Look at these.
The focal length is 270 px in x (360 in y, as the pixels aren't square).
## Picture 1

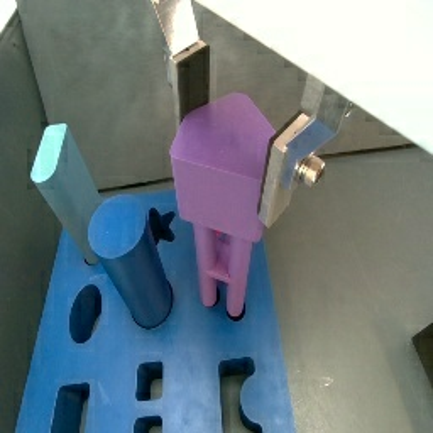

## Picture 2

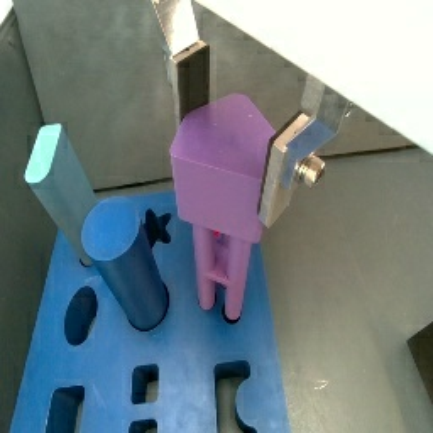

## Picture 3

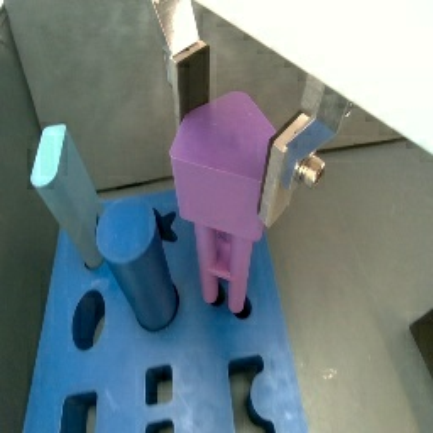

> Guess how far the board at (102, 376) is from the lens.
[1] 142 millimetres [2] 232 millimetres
2
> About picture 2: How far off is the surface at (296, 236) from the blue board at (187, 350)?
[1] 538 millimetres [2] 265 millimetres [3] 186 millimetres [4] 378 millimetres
3
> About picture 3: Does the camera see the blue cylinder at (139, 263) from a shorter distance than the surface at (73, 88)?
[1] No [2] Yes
2
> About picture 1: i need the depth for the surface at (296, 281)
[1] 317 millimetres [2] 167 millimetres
1
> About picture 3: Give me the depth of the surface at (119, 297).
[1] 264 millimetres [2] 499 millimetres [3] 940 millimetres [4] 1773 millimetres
1
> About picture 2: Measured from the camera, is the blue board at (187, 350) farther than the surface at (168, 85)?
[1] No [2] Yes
1
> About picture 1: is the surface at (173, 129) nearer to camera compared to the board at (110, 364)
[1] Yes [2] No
2
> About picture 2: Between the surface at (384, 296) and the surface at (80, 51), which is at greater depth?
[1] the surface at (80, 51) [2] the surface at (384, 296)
1
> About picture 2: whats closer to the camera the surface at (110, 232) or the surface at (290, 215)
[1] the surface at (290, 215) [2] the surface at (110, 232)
2
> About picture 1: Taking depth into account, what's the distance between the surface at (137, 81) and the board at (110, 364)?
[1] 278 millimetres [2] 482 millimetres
1
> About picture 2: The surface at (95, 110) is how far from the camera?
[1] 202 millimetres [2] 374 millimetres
2
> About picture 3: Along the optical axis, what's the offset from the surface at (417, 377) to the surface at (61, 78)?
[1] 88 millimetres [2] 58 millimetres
1
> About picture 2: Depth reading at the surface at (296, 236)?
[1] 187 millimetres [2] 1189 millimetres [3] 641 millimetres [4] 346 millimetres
4
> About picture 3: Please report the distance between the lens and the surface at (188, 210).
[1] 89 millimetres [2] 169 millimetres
2
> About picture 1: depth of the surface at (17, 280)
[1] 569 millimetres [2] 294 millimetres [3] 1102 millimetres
2
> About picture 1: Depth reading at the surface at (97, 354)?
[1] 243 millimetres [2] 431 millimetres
1
